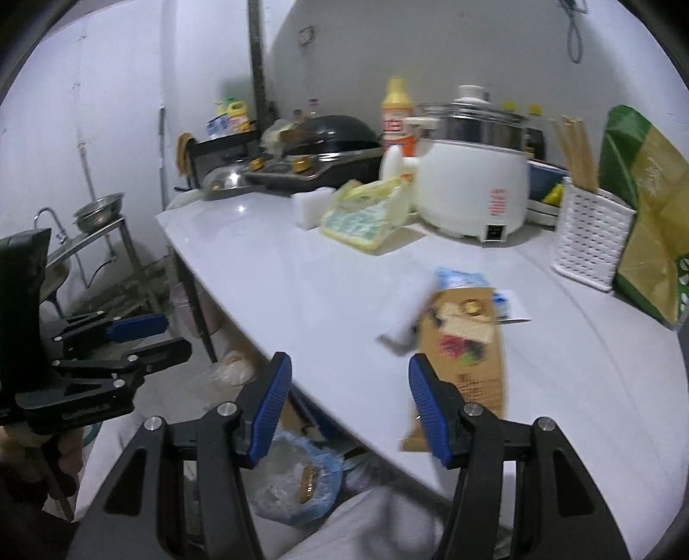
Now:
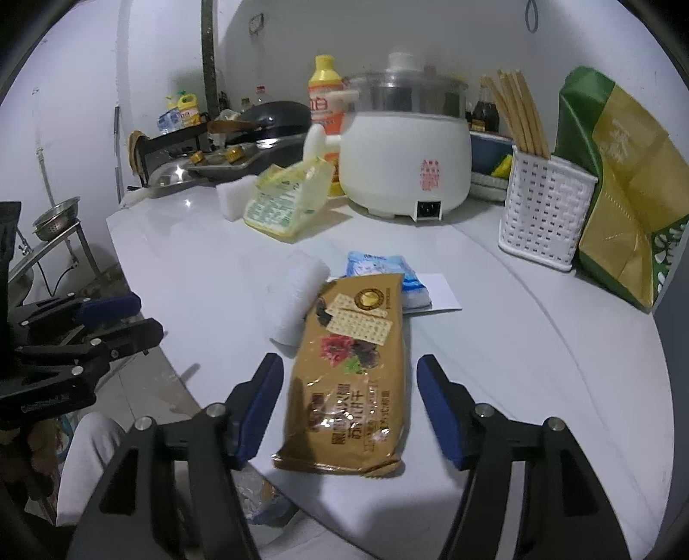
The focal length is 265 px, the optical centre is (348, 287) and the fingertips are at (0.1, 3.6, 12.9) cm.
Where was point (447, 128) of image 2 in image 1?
[511, 160]
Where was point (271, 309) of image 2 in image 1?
[386, 314]
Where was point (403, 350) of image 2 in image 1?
[500, 349]
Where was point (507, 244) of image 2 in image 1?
[559, 266]
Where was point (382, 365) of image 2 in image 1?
[490, 359]
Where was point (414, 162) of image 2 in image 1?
[484, 189]
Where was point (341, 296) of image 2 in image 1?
[448, 304]
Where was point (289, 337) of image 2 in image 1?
[405, 337]
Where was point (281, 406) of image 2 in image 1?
[399, 397]
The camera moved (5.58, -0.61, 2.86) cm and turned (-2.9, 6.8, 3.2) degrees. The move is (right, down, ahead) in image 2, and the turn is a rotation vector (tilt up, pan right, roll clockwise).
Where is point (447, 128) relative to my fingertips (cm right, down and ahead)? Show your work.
Match in image 1: (511, 160)
Lens distortion: too large to triangulate
Estimated depth ~ 24.2 cm
Right of the camera ~ 11.1 cm
Down from the camera ~ -17.9 cm
Offset = (right, down, depth) - fingertips = (11.1, -17.9, 24.2) - (0.1, 3.6, 12.9) = (11.0, -21.5, 11.3) cm
If I closed now, would that point be between the fingertips? no
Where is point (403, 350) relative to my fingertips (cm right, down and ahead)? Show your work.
Match in image 1: (500, 349)
Lens distortion: too large to triangulate
Estimated depth ~ 13.7 cm
Right of the camera ~ 2.9 cm
Down from the camera ~ 3.4 cm
Offset = (right, down, depth) - fingertips = (2.9, 3.4, 13.7) - (0.1, 3.6, 12.9) = (2.8, -0.2, 0.8) cm
If I closed now, would that point be between the fingertips? maybe
